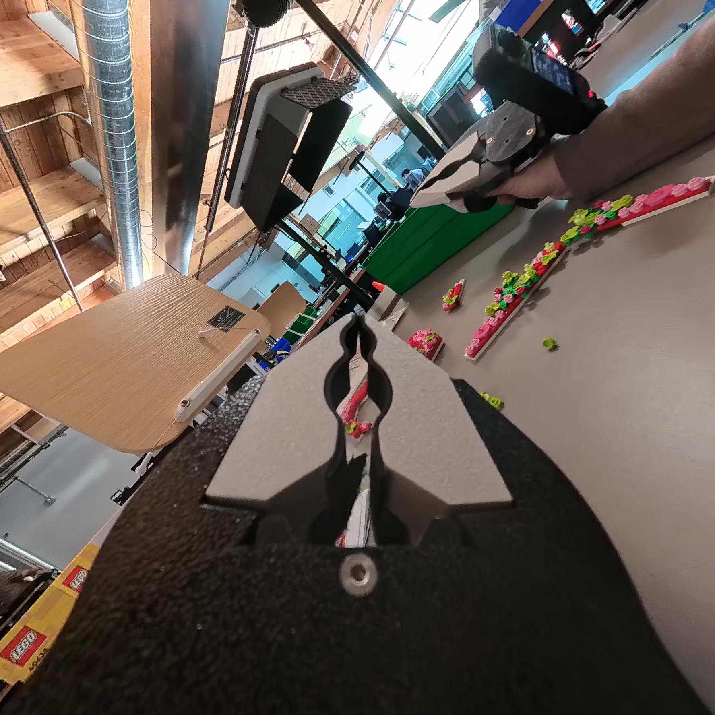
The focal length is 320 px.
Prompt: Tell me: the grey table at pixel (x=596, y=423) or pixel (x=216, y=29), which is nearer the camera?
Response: It's the grey table at pixel (x=596, y=423).

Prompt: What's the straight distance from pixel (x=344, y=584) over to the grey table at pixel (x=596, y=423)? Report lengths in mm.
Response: Around 156 mm, point to point.

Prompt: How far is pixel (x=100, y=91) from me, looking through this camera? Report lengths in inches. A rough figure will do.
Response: It's about 76 in away.

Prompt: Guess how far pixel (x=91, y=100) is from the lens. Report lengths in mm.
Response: 2040 mm.

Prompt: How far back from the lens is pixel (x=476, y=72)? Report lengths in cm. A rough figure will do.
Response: Somewhere near 26 cm.

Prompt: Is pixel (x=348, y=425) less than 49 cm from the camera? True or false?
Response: true

